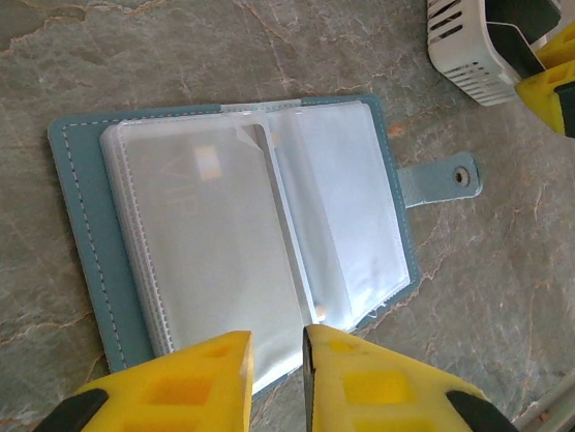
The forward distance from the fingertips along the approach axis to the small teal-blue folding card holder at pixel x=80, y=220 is 3 cm.
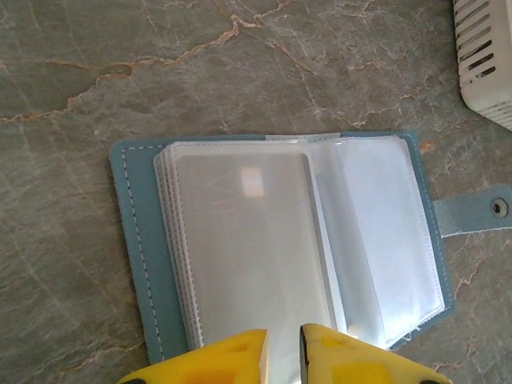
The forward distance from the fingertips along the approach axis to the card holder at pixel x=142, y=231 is 3 cm.
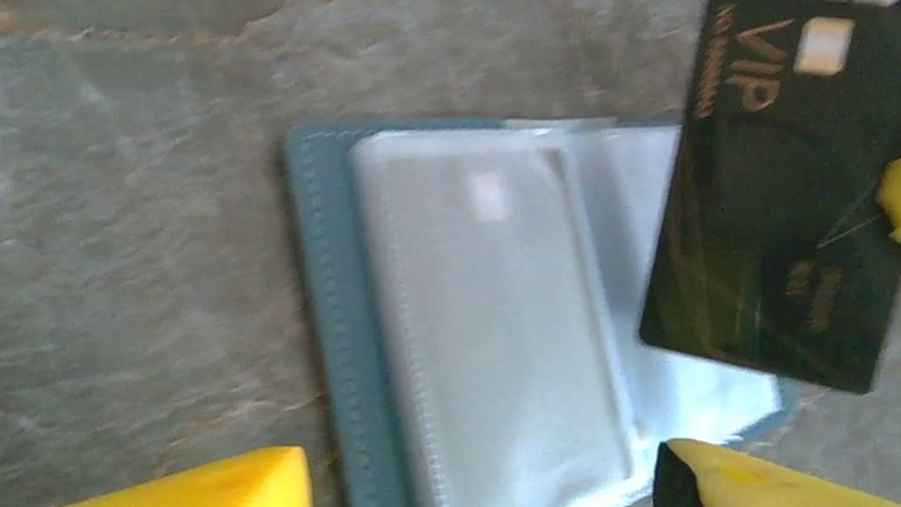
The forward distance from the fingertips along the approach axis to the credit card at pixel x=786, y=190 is 7 cm.
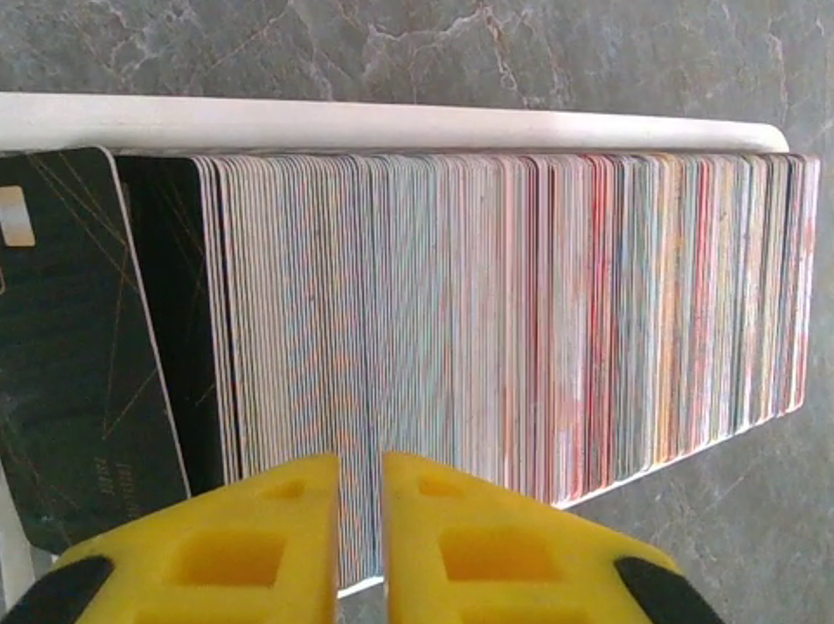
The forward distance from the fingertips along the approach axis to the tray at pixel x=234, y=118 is 5 cm.
